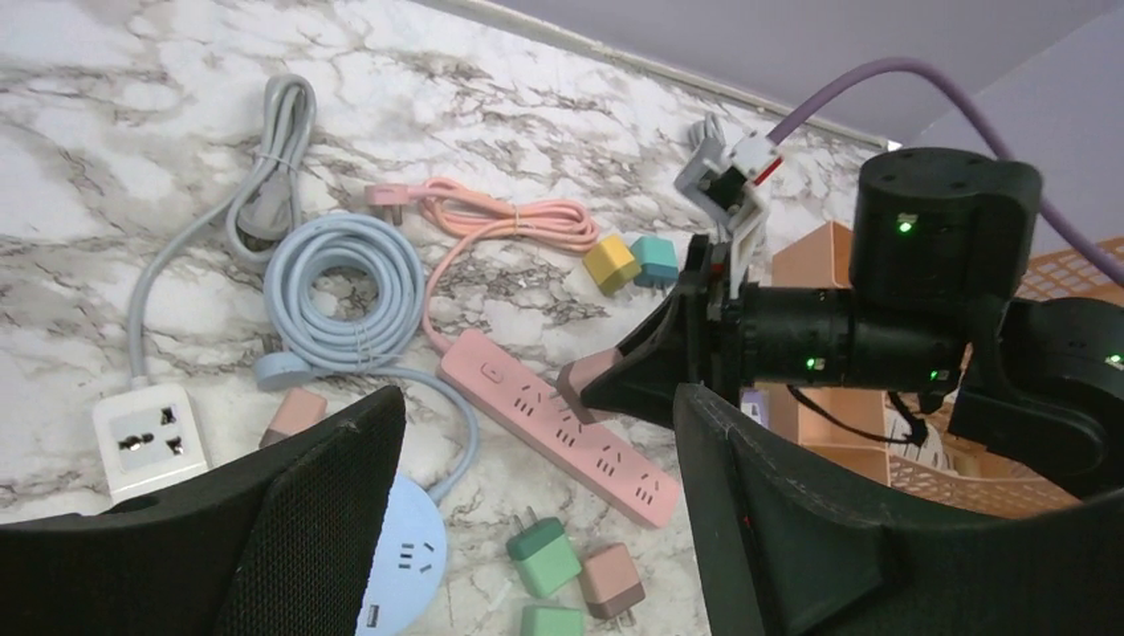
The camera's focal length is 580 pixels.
gripper aperture needed for the yellow plug? Use millimeters. No need to be exact. Number only. 43
What's the camera's distance to the yellow plug? Use millimeters. No need to be exact. Number only. 531
Give me the depth of the round blue socket hub at 411,553. Use millimeters. No need to be exact. Number only. 383
In the actual world, the yellow plug at 610,261 is how far from the round blue socket hub at 411,553? Use millimeters. No need to be exact. Number only. 296
